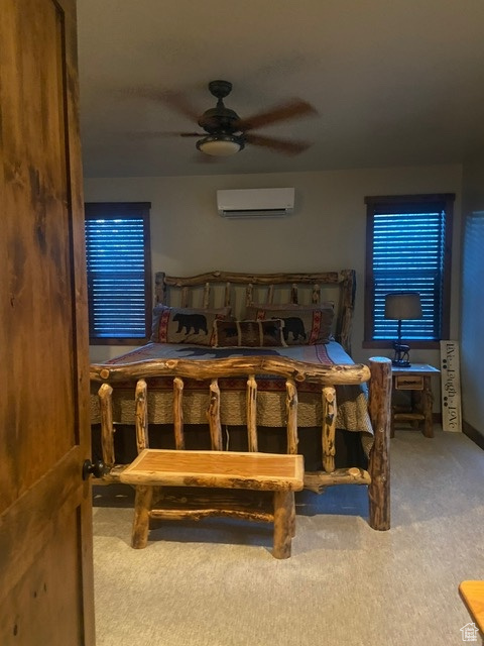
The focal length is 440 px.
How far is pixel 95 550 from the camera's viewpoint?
230 centimetres

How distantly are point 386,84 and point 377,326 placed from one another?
249cm

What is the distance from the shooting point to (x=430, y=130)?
332cm

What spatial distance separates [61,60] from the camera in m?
1.06

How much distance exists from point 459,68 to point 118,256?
3.51 m

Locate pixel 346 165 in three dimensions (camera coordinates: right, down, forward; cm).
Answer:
(100, -151, 425)

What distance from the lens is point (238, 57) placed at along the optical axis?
2223mm

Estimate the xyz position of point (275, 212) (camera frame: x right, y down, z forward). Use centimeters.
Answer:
(34, -110, 439)

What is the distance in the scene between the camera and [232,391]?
2.48 meters

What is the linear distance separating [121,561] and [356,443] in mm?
1379

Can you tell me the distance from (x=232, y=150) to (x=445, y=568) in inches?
99.3

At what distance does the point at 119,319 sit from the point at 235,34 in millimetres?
3326

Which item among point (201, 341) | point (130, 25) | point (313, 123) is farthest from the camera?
point (201, 341)

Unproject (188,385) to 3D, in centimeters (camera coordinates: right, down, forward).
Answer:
(-31, 35, 251)

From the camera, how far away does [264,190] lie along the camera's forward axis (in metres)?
4.30

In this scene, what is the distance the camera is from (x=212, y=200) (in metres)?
4.61

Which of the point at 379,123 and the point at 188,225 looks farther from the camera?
the point at 188,225

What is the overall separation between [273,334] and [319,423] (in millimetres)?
1482

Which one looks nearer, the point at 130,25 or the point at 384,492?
the point at 130,25

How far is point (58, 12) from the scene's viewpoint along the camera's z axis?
105 centimetres

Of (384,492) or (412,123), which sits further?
(412,123)

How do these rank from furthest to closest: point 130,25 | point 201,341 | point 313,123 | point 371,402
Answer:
1. point 201,341
2. point 313,123
3. point 371,402
4. point 130,25

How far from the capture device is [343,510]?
271cm
